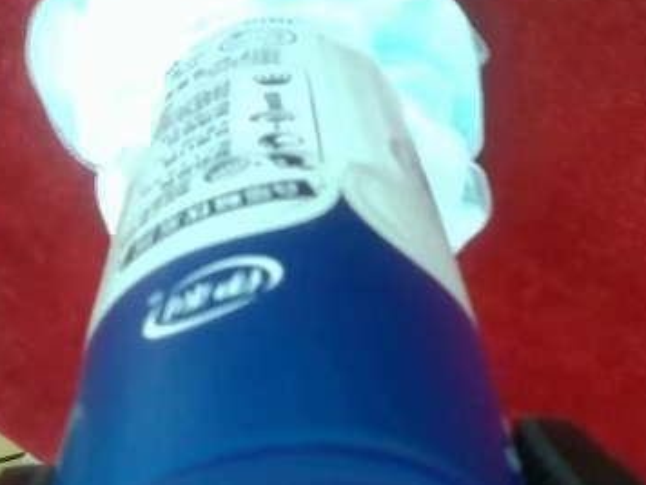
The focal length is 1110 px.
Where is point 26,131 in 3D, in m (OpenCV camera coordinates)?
(-0.123, -0.046, 0.474)

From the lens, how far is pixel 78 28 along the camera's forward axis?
337 mm

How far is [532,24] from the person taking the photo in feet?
1.244

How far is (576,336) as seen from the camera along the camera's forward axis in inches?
15.15

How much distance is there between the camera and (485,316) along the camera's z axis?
0.402m

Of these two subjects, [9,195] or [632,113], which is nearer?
[632,113]

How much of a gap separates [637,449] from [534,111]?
122mm

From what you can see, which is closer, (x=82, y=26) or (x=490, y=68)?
(x=82, y=26)

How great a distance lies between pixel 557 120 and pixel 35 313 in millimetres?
241

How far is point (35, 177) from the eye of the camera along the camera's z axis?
0.476 meters

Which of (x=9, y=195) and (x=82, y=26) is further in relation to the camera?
(x=9, y=195)

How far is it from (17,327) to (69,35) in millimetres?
192

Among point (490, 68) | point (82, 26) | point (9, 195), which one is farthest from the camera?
point (9, 195)

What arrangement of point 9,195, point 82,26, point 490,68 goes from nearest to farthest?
point 82,26
point 490,68
point 9,195

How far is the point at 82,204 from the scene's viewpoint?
467 mm

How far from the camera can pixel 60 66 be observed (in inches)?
13.39

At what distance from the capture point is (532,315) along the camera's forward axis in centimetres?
39.2

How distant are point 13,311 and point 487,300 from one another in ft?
0.702

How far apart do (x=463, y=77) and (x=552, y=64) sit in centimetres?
6.3

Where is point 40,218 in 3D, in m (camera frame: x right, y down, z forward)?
(-0.118, -0.010, 0.478)

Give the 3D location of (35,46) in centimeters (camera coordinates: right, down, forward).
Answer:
(-8.7, -5.9, 34.7)

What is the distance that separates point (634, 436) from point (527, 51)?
0.452 feet

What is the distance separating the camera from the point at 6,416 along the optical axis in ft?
1.659
